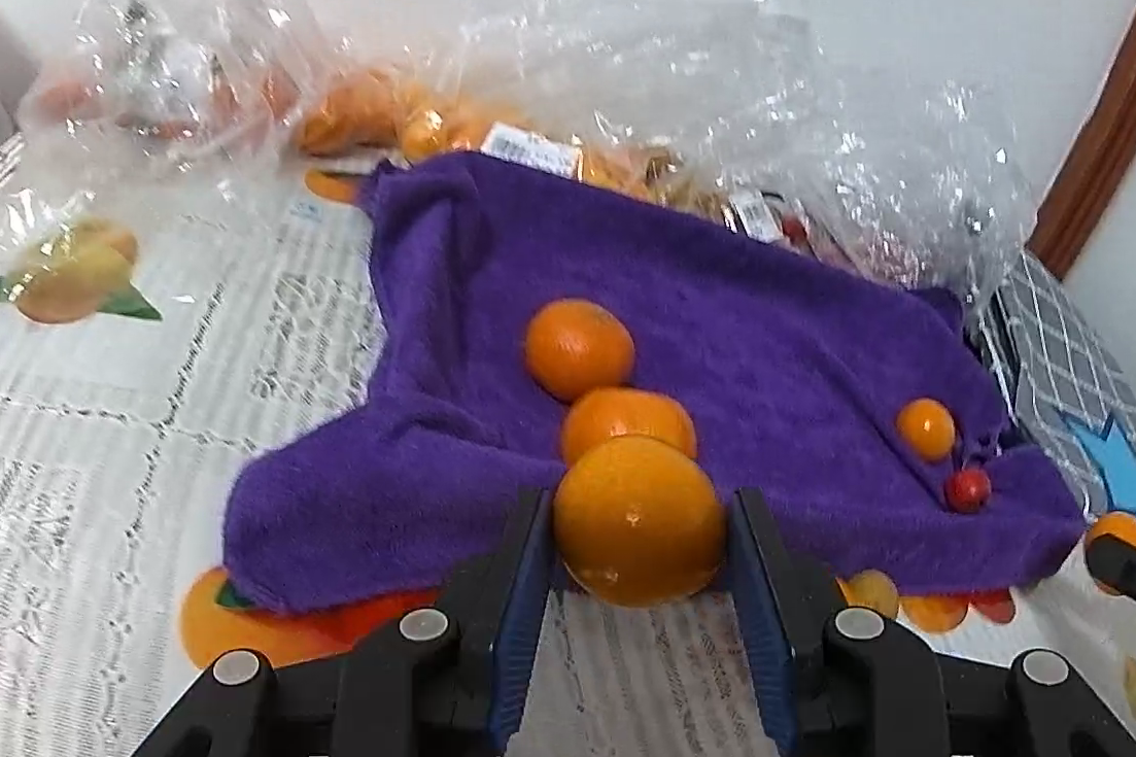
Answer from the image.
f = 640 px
Is the small orange fruit at (x=634, y=513) too wide for a 5.8 cm grip?
No.
If the purple towel at (x=794, y=359) stays put, does the small orange fruit at (x=634, y=513) need a nudge closer to the camera or farther from the camera to meet it?
Farther.
is the purple towel at (x=794, y=359) down or up from the small orange fruit at (x=634, y=513) in the frame
Up.
